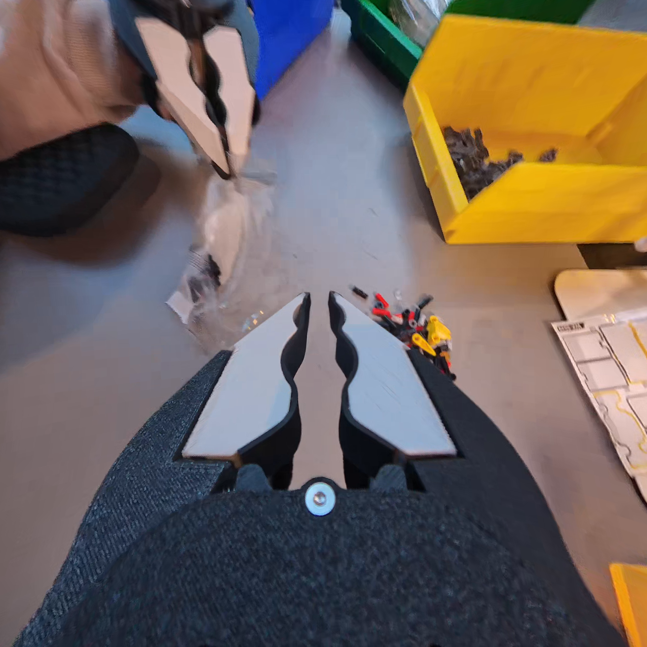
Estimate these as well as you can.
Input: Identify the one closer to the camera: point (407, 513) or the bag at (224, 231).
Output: point (407, 513)
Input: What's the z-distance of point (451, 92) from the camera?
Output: around 32.2 cm
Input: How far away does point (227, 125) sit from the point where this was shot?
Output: around 18.1 cm
